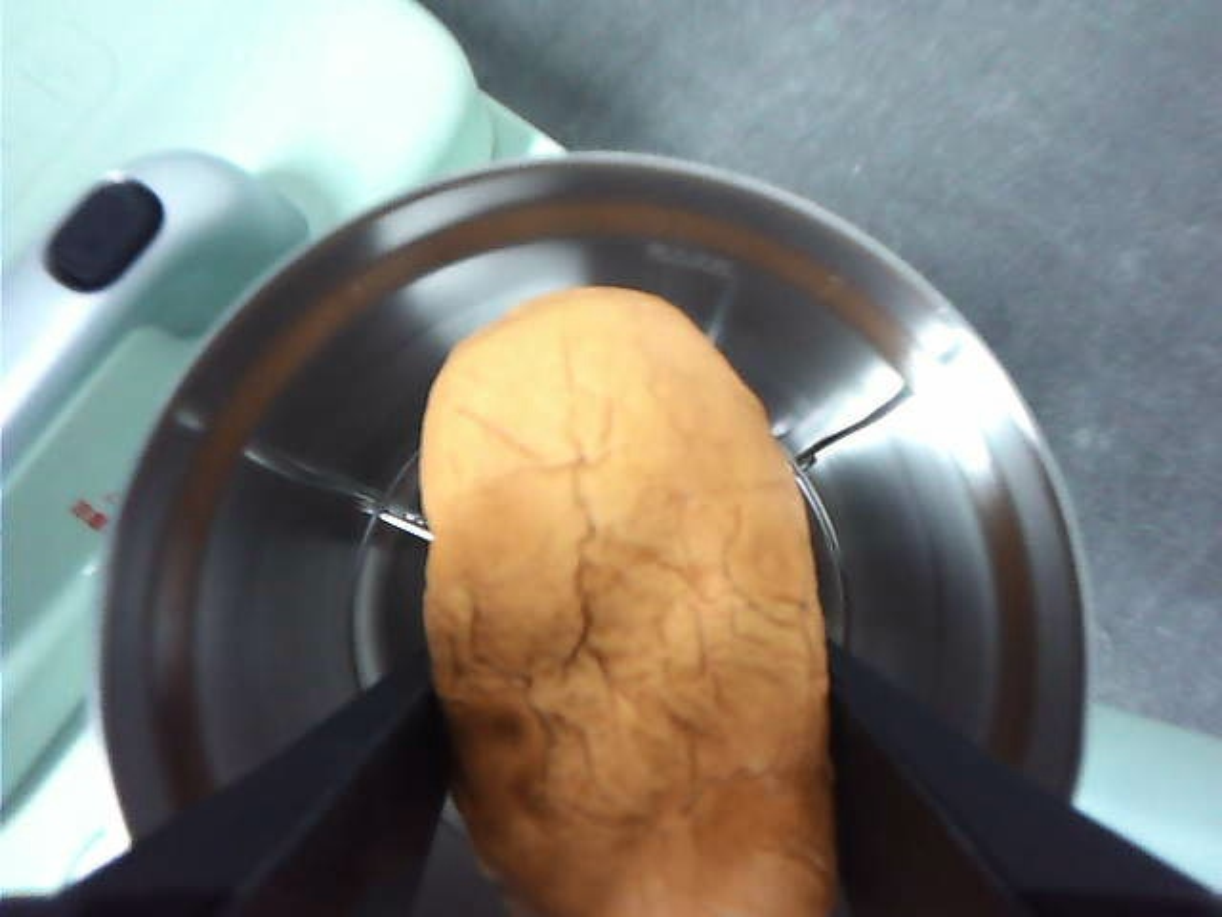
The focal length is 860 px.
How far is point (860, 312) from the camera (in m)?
0.145
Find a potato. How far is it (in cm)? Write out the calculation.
Pixel: (621, 593)
Opposite edges: (424, 612), (817, 597)
Size in pixels = √((817 − 424)² + (612 − 597)²) = 393 px
Actual size ≈ 4.5 cm
Distance = focal length × actual size ÷ size in pixels = 860 × 4.5 ÷ 393 = 9.8 cm
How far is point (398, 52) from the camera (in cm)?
19.5
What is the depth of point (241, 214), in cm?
17.1
